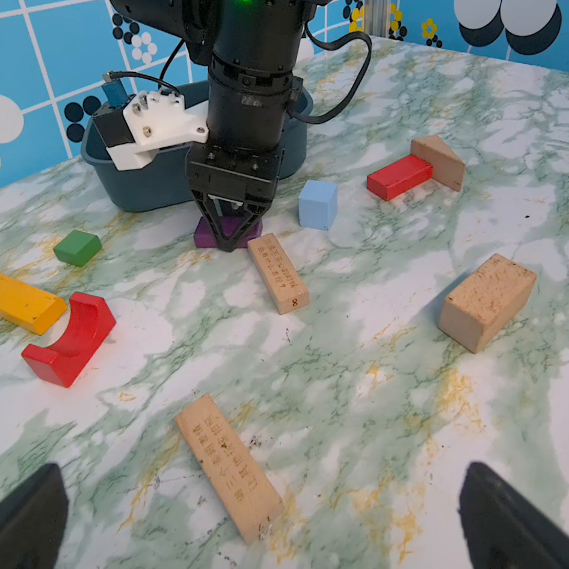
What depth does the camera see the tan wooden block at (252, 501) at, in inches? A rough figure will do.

8 inches

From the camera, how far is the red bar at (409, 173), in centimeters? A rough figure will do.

40 centimeters

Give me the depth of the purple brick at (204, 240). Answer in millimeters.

375 millimeters

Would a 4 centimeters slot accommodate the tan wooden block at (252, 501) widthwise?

yes

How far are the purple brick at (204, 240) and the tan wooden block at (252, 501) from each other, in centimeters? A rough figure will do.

22 centimeters

